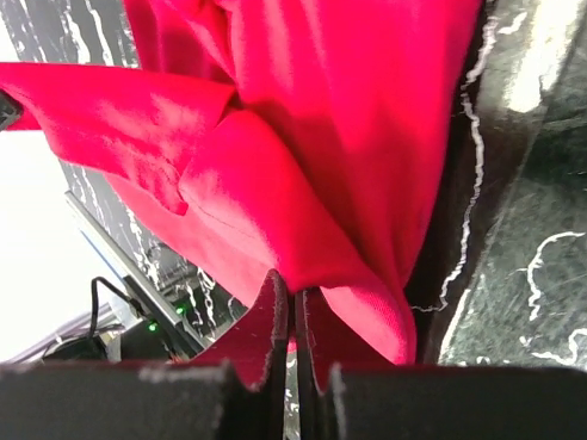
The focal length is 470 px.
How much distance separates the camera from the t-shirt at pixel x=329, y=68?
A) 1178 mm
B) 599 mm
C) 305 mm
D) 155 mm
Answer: D
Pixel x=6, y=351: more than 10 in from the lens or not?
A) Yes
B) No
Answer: A
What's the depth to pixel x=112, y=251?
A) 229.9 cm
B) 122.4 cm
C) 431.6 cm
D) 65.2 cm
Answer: D
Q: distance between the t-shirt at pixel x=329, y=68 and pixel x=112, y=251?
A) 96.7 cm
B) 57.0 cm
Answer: B
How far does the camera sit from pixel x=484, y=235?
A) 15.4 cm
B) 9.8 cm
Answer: A
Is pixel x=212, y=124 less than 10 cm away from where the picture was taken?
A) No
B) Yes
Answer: A
